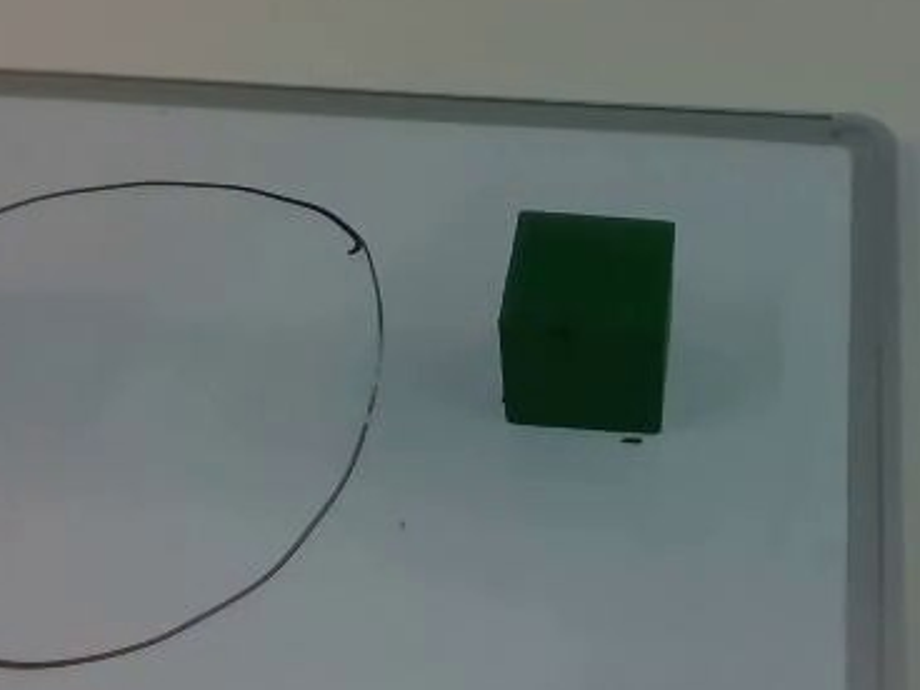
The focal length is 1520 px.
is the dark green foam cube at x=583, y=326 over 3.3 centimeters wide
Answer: yes
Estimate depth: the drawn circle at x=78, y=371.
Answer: 50.9 centimeters
